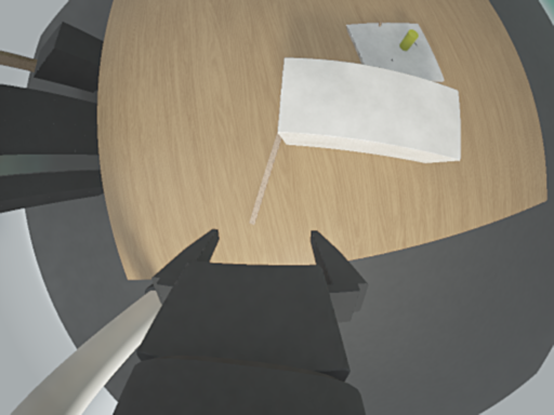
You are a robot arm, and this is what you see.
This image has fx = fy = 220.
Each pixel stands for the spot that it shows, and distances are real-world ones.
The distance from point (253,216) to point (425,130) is 29.4cm.
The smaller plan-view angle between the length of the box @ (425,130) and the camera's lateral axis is 5 deg.
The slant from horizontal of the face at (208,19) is 0 deg.
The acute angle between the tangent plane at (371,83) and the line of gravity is 90 deg.
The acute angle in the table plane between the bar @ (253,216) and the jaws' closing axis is 73 deg.
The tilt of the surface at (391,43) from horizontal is 0 deg.
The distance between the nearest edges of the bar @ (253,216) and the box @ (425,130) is 0.7cm.
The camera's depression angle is 78 deg.
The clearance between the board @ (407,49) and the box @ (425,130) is 1.7cm.
